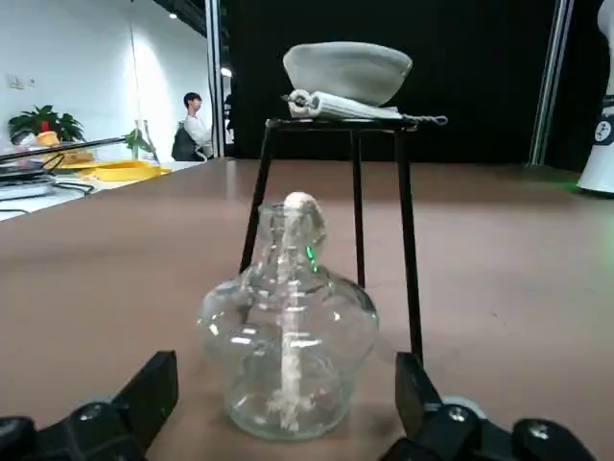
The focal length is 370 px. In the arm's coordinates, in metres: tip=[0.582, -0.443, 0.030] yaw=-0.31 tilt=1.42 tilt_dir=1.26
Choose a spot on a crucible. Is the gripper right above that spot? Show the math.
Crucible: at (347, 69)
Where the gripper would land: (289, 356)
Gap right in the picture ≈ 0.026 m
Gap up in the picture ≈ 0.045 m
Picture right, in the arm's axes = (cos(yaw), sin(yaw)) = (cos(-0.31), sin(-0.31)) = (0.952, -0.305)
Picture up, in the arm's axes = (-sin(yaw), cos(yaw)) = (0.305, 0.952)
Move = gap right × picture right + gap up × picture up = 0.026 × (0.952, -0.305) + 0.045 × (0.305, 0.952) = (0.038, 0.035) m
New position = tip + move = (0.582, -0.443) + (0.038, 0.035) = (0.620, -0.408) m
Length of the move = √(0.038² + 0.035²) = 0.052 m
Lined up (within 0.02 m)? 0.052 ≥ 0.02, so no
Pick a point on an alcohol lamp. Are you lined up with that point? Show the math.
Alcohol lamp: at (289, 360)
Where the gripper would land: (289, 356)
Gap right in the picture ≈ 0.002 m
Gap up in the picture ≈ -0.017 m
Picture right, in the arm's axes = (cos(yaw), sin(yaw)) = (cos(-0.31), sin(-0.31)) = (0.952, -0.305)
Picture up, in the arm's axes = (-sin(yaw), cos(yaw)) = (0.305, 0.952)
Move = gap right × picture right + gap up × picture up = 0.002 × (0.952, -0.305) + (-0.017) × (0.305, 0.952) = (-0.003, -0.017) m
New position = tip + move = (0.582, -0.443) + (-0.003, -0.017) = (0.579, -0.460) m
Length of the move = √((-0.003)² + (-0.017)²) = 0.017 m
Lined up (within 0.02 m)? 0.017 < 0.02, so yes
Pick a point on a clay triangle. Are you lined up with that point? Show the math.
Clay triangle: at (331, 104)
Where the gripper would land: (289, 356)
Gap right in the picture ≈ 0.020 m
Gap up in the picture ≈ 0.040 m
Picture right, in the arm's axes = (cos(yaw), sin(yaw)) = (cos(-0.31), sin(-0.31)) = (0.952, -0.305)
Picture up, in the arm's axes = (-sin(yaw), cos(yaw)) = (0.305, 0.952)
Move = gap right × picture right + gap up × picture up = 0.020 × (0.952, -0.305) + 0.040 × (0.305, 0.952) = (0.031, 0.032) m
New position = tip + move = (0.582, -0.443) + (0.031, 0.032) = (0.613, -0.411) m
Length of the move = √(0.031² + 0.032²) = 0.045 m
Lined up (within 0.02 m)? 0.045 ≥ 0.02, so no
